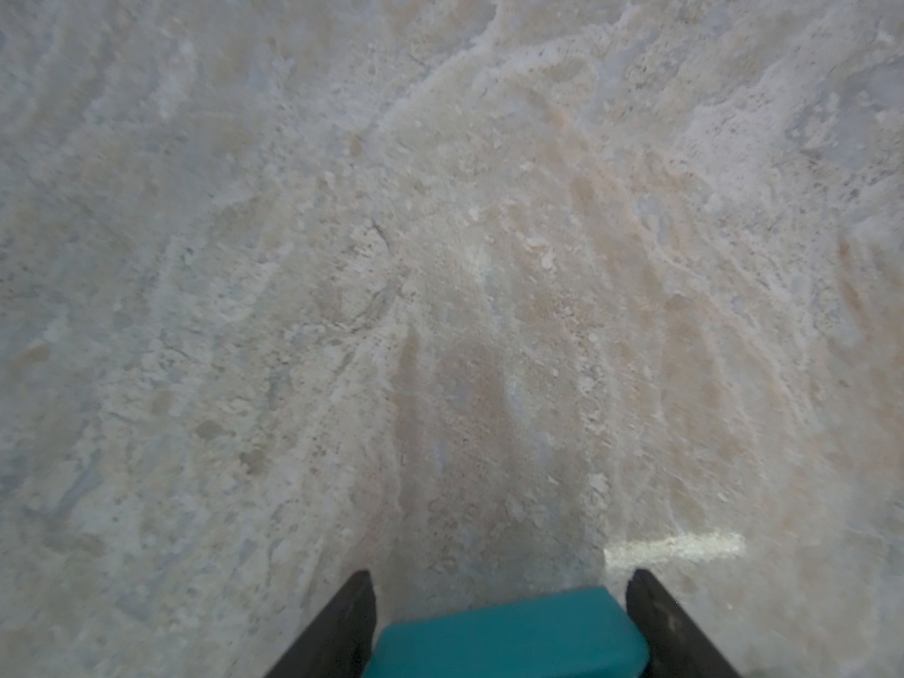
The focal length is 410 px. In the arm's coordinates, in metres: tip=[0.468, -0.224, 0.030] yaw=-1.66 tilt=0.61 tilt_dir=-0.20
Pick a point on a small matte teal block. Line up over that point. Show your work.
Small matte teal block: pixel (503, 646)
Going straight down, the gripper lands at: (499, 564)
Gap right in the picture ≈ 0.000 m
Gap up in the picture ≈ -0.008 m
Picture right, in the arm's axes = (cos(yaw), sin(yaw)) = (cos(-1.66), sin(-1.66)) = (-0.089, -0.996)
Picture up, in the arm's axes = (-sin(yaw), cos(yaw)) = (0.996, -0.089)
Move = gap right × picture right + gap up × picture up = 0.000 × (-0.089, -0.996) + (-0.008) × (0.996, -0.089) = (-0.008, 0.001) m
New position = tip + move = (0.468, -0.224) + (-0.008, 0.001) = (0.460, -0.223) m
Distance to move = √((-0.008)² + 0.001²) = 0.008 m
Lined up before the move (within 0.02 m)? 0.008 < 0.02, so yes
